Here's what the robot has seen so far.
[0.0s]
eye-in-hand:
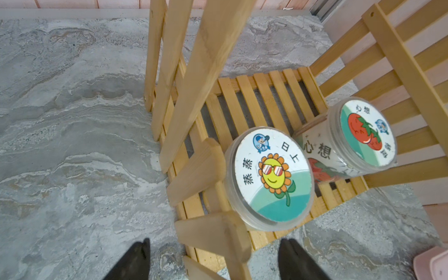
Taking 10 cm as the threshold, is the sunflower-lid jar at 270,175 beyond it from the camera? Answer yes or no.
Yes
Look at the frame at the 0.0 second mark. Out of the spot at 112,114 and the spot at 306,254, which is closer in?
spot at 306,254
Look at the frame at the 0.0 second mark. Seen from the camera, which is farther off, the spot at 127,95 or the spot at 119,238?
spot at 127,95
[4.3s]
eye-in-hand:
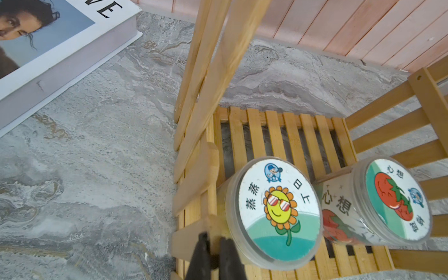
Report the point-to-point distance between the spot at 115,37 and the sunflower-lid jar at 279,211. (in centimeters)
29.2
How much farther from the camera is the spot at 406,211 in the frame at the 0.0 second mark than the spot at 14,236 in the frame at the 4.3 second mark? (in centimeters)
18.6
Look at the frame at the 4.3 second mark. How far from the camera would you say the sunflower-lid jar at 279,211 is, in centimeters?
17.4
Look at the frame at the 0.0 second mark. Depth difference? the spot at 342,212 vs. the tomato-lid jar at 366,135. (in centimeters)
9.6
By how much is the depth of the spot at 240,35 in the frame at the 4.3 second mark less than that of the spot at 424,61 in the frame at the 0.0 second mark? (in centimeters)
17.4
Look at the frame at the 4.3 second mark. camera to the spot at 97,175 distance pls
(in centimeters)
23.9
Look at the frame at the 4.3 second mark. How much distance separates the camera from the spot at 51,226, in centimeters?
21.0
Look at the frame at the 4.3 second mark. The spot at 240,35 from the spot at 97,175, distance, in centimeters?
22.7
